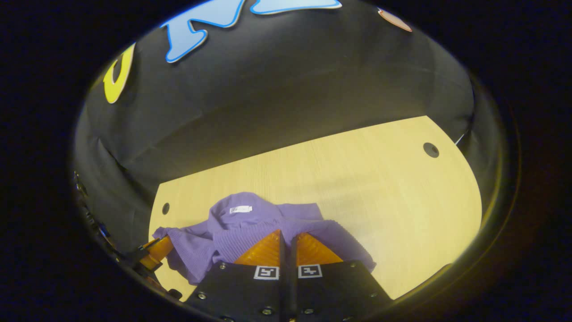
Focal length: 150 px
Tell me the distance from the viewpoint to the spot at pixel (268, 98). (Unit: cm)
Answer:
26.1 centimeters
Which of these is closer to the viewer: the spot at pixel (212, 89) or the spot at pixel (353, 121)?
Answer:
the spot at pixel (212, 89)
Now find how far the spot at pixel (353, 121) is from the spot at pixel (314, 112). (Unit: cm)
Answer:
11.6 centimeters
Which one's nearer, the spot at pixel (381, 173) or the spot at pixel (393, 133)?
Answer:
the spot at pixel (381, 173)
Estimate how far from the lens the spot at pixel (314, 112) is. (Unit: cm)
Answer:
30.2 centimeters
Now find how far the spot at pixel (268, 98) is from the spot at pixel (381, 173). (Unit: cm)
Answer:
29.3 centimeters
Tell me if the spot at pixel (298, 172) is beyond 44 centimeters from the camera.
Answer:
nope
